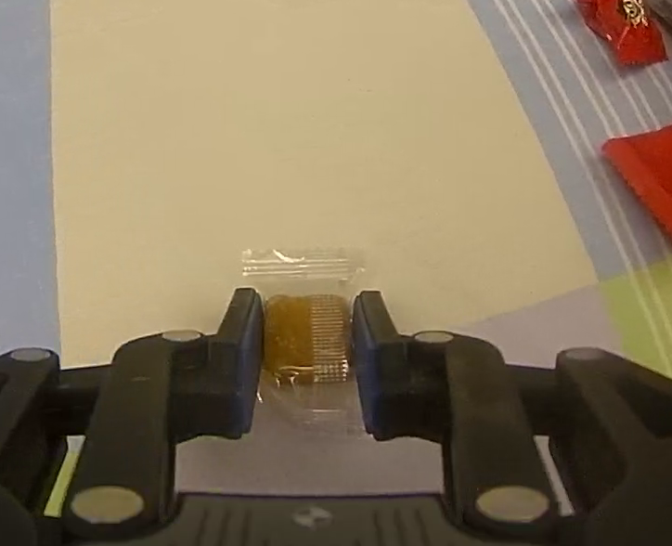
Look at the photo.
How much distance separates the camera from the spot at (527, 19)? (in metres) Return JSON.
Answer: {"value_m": 0.230}
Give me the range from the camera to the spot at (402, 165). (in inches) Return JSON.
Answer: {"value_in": 8.0}
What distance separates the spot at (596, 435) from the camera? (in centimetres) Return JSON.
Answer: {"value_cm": 8.2}
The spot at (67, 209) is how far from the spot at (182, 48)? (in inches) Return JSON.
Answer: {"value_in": 2.7}
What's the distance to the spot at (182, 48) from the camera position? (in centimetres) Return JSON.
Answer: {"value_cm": 21.8}
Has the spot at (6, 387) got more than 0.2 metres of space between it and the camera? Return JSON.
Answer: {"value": false}
